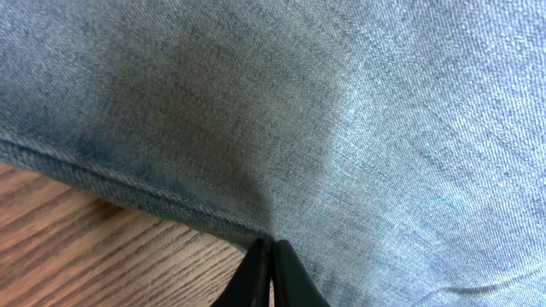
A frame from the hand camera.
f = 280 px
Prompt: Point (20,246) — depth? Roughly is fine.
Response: 3 inches

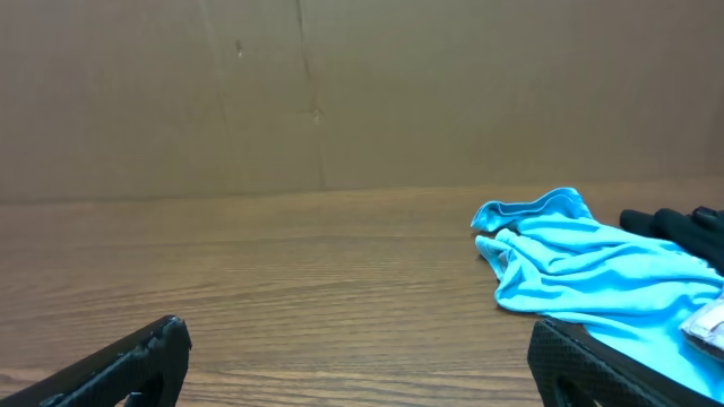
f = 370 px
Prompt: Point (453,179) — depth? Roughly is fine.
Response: 24 inches

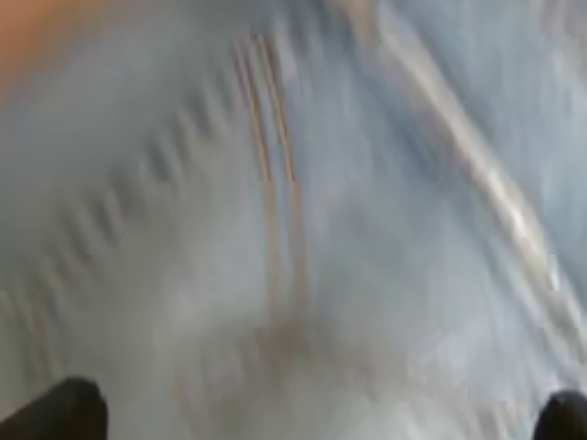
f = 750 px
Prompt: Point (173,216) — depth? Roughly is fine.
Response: 9 inches

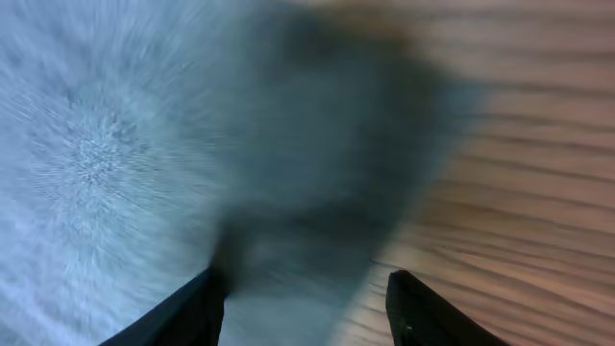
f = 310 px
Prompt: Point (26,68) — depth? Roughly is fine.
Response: 5 inches

